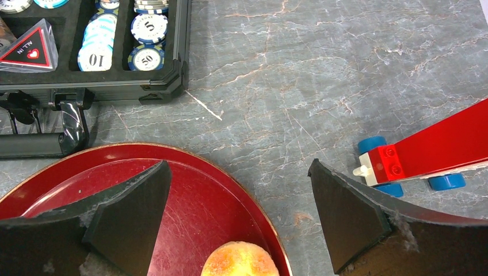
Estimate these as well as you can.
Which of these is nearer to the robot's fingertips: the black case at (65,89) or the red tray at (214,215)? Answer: the red tray
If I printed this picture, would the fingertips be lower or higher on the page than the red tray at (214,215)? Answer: higher
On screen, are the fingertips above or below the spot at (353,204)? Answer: above
